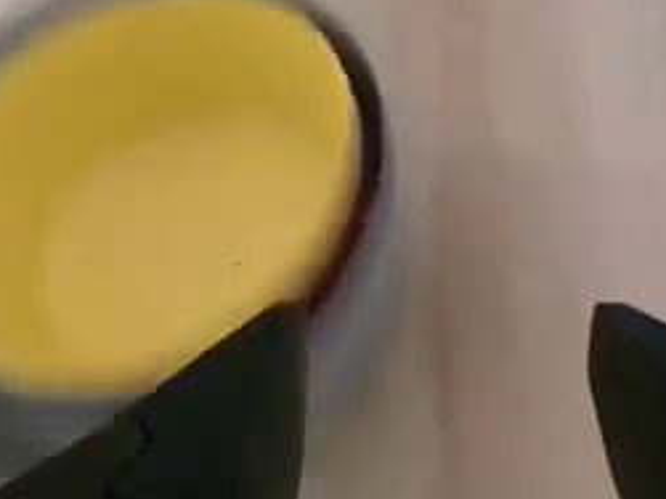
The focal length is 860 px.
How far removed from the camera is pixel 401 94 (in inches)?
11.18

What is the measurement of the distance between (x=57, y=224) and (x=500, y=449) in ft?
0.455

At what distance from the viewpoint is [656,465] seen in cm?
8.6

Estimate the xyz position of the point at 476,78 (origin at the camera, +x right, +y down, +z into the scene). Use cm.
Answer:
(4.8, -5.7, 28.0)

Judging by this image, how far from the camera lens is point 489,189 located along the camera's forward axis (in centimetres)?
25.7

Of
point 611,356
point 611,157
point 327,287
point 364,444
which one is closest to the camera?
point 611,356

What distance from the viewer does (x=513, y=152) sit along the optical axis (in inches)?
10.31

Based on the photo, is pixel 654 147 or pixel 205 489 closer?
pixel 205 489

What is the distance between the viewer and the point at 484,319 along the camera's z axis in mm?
236

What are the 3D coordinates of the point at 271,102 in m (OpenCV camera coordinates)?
(-0.017, -0.042, 0.243)

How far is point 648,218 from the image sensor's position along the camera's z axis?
0.239 meters

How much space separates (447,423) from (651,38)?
0.143 metres

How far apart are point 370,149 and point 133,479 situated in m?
0.136

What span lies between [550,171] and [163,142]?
4.57 inches

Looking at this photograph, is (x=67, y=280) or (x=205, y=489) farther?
(x=67, y=280)

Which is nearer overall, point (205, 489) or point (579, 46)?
point (205, 489)

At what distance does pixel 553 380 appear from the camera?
22.1 centimetres

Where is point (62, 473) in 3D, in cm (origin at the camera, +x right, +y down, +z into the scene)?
(-2.0, 1.7, 6.7)

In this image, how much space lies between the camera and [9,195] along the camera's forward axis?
0.792 ft

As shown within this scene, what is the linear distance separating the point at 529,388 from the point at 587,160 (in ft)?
0.246

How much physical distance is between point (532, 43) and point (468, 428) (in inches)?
5.24

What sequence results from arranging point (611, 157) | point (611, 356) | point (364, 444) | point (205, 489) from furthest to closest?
point (611, 157), point (364, 444), point (611, 356), point (205, 489)

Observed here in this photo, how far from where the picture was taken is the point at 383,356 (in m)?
0.238
